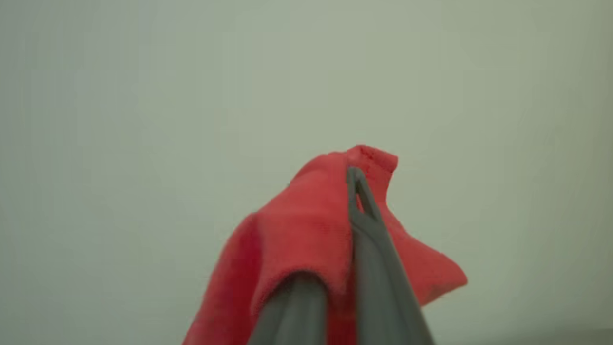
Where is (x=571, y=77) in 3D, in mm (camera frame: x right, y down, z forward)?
(567, -204, 568)

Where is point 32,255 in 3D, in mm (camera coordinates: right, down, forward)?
(-487, 148, 538)

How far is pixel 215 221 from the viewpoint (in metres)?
0.562

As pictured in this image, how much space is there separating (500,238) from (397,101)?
398mm

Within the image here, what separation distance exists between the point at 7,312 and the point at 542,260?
43.39 inches

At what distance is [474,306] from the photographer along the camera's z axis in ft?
2.092

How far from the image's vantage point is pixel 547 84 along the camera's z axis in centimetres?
56.8

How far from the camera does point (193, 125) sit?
1.705 feet

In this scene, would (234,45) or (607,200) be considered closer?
(234,45)

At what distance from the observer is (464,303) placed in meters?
0.641

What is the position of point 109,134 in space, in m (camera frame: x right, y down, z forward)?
(-0.331, -0.064, 0.511)

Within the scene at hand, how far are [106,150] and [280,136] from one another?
29.6 centimetres

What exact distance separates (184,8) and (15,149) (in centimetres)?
36.8

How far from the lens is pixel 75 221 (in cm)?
53.6

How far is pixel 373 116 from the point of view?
1.795 feet

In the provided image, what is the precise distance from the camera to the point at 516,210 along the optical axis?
620 millimetres

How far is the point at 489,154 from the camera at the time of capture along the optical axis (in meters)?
0.589

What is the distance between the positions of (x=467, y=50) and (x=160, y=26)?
547 mm

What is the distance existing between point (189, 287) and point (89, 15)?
495 mm
